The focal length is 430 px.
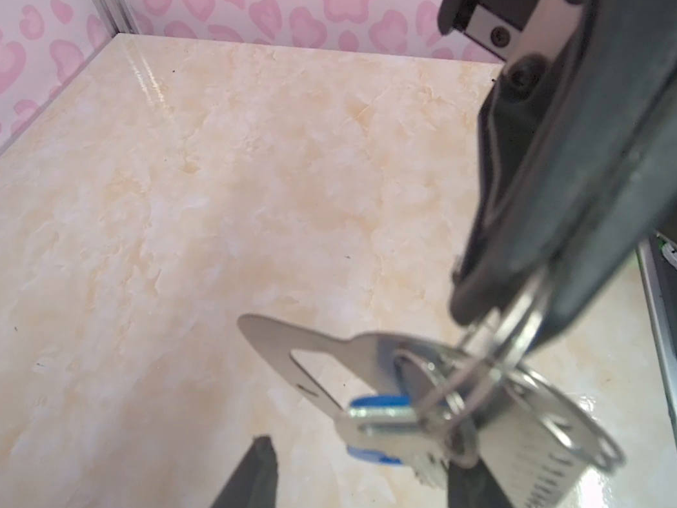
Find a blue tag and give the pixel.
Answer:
[378, 408]

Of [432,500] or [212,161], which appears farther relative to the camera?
[212,161]

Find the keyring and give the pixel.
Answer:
(324, 361)

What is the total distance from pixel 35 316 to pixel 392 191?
0.348m

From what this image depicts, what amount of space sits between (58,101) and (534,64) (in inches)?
25.90

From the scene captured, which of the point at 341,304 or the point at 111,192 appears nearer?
the point at 341,304

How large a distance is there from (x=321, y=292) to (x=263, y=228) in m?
0.093

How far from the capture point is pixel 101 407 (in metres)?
0.359

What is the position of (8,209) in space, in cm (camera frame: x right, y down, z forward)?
(-35.6, -4.8, 48.3)

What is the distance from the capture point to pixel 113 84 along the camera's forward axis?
0.593 metres

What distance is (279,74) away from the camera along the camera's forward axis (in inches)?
22.60

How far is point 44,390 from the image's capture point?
37.0 cm

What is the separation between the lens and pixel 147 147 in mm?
517

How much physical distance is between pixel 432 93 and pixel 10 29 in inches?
21.33

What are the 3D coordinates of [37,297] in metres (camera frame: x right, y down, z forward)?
(-0.276, 0.035, 0.418)

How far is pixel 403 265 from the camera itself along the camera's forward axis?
1.311ft

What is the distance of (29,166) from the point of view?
20.31 inches

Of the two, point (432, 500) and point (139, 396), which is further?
point (139, 396)

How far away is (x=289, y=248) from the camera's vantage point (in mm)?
422
